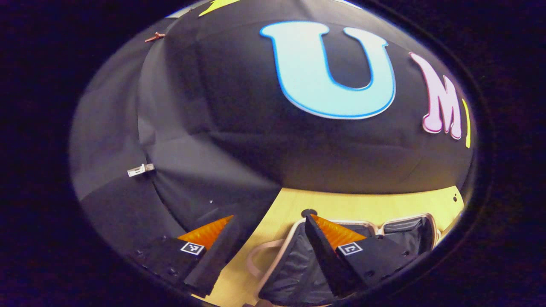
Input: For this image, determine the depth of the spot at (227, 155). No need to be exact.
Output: 43 cm
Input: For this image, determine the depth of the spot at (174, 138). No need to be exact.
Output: 37 cm
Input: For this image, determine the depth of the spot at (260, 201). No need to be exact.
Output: 53 cm
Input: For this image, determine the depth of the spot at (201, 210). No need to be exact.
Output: 44 cm
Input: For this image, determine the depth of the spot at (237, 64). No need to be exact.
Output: 24 cm
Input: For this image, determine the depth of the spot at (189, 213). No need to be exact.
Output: 42 cm
